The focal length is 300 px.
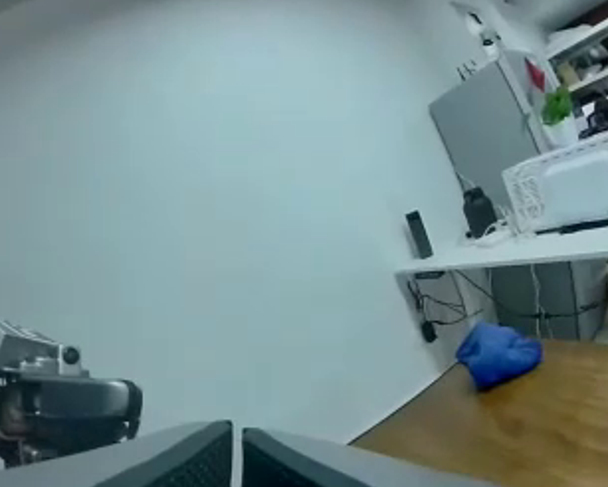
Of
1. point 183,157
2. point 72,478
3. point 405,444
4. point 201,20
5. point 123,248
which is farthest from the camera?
point 201,20

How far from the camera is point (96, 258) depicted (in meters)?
0.957

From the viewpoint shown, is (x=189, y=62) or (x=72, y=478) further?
(x=189, y=62)

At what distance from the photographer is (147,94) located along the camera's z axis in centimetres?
113.1

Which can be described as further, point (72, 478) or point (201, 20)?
point (201, 20)

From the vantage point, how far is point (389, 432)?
17.78 inches

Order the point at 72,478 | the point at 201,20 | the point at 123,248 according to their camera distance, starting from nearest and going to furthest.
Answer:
the point at 72,478 → the point at 123,248 → the point at 201,20

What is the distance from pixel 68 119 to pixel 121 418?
1.346 metres

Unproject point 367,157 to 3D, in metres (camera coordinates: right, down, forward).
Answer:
(0.314, -0.421, 1.486)

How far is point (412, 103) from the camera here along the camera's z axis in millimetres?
1684

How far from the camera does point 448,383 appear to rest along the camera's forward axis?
524 mm

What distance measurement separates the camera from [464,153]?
162.5 centimetres

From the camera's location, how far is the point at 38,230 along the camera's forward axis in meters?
0.882

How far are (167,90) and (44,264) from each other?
895mm

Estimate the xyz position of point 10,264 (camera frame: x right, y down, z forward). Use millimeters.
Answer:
(-1108, 48, 817)

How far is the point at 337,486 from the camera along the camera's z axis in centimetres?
6.2

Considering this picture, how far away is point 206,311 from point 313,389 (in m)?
0.570

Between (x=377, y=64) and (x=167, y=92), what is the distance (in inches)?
45.71

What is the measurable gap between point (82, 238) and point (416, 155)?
1.650 meters

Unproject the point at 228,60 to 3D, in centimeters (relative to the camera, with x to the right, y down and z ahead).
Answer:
(-32.0, -87.3, 129.8)

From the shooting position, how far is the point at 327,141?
4.643 feet
